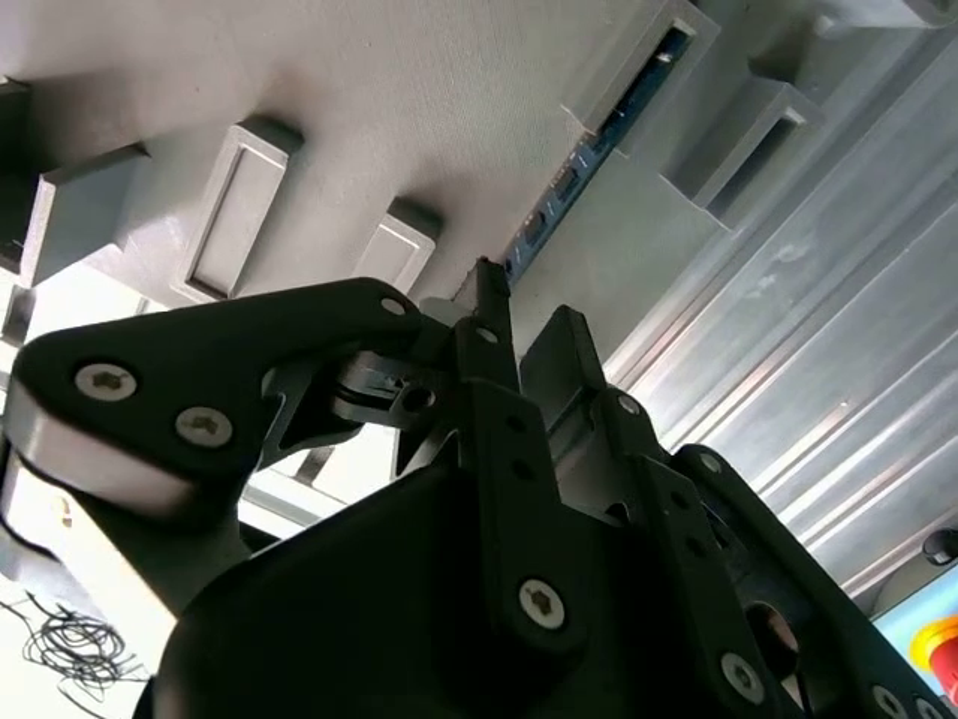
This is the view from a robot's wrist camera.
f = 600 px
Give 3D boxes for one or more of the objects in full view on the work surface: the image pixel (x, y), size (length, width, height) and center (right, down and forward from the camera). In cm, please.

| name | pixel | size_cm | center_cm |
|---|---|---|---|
| gray rectangular block | [759, 122] | [3.4, 1.5, 2.6] | [6.9, -5.9, 16.1] |
| gray rectangular block | [78, 210] | [3.4, 1.0, 3.7] | [-11.0, -4.2, 16.4] |

